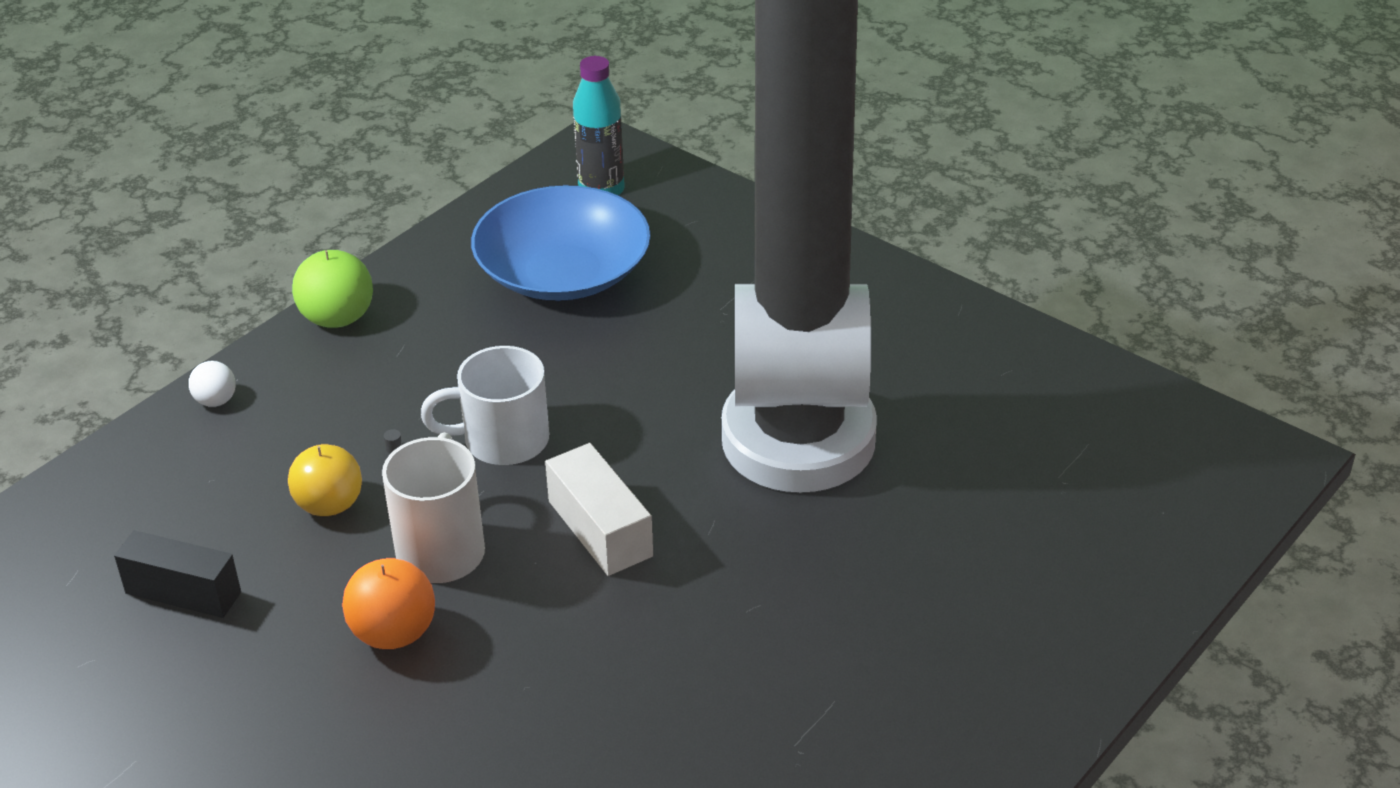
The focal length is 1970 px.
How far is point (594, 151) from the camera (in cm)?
207.6
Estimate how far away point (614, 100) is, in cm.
205.2
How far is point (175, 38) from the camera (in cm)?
372.5
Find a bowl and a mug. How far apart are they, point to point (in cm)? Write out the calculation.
Bowl: at (560, 241), depth ≈ 205.4 cm
Mug: at (498, 420), depth ≈ 176.9 cm
Gap across the image ≈ 18.6 cm
Depth gap = 205.4 - 176.9 = 28.5 cm
Total distance = √(gap across the image² + depth gap²) = √(18.6² + 28.5²) = 34.0 cm
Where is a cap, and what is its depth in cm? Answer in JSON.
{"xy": [392, 440], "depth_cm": 180.6}
